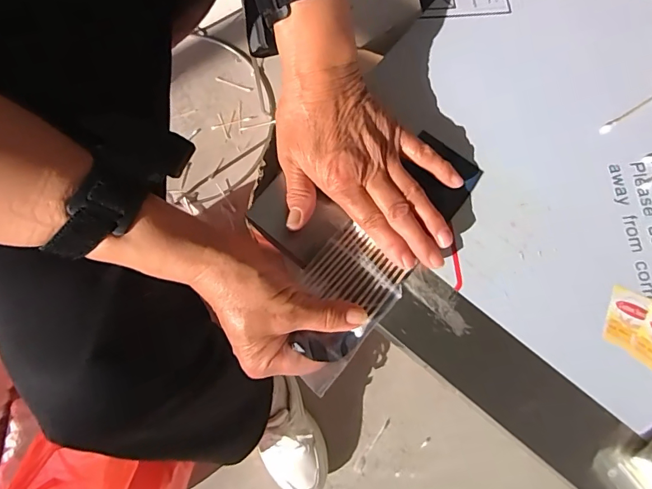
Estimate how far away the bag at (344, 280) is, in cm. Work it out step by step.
Endpoints: (409, 270), (313, 392)
Actual size ≈ 11.2 cm
Apparent size = √((409 − 313)² + (392 − 270)²) = 155 px
Focal length ≈ 440 px
Distance = focal length × actual size ÷ apparent size = 440 × 11.2 ÷ 155 = 31.8 cm
